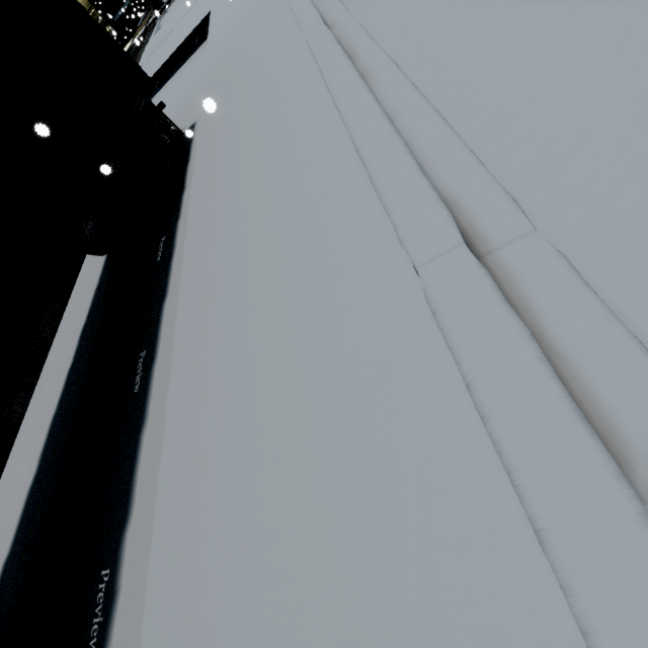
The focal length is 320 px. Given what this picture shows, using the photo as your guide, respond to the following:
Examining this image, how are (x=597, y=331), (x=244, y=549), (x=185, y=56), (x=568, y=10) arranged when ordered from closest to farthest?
1. (x=597, y=331)
2. (x=244, y=549)
3. (x=568, y=10)
4. (x=185, y=56)

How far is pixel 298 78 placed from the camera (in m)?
4.56

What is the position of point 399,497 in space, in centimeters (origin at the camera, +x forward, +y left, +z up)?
(162, -38, -87)

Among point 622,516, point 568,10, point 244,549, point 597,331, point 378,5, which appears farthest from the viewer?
point 378,5

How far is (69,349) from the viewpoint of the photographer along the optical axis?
6.45 meters

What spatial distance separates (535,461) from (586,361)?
1.98 ft

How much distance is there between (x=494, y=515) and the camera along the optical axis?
1.38 meters

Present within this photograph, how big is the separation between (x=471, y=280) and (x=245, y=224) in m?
2.62

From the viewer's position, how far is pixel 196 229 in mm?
4293

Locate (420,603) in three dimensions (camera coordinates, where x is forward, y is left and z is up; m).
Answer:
(1.39, -0.42, -1.20)

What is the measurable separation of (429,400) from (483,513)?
540mm

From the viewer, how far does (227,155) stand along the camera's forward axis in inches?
190

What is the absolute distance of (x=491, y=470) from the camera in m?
1.45

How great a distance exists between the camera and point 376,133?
9.61 ft

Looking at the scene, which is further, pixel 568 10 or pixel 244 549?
pixel 568 10

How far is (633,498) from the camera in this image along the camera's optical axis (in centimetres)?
117

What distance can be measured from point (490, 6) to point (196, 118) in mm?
7418

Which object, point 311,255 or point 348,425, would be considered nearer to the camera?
point 348,425

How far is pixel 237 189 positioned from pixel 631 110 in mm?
3697

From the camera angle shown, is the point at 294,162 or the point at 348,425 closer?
the point at 348,425

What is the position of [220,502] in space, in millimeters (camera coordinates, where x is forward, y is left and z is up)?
(2209, 708, -1218)

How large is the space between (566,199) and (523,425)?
1530 mm

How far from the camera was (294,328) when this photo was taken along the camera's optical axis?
2.53 metres
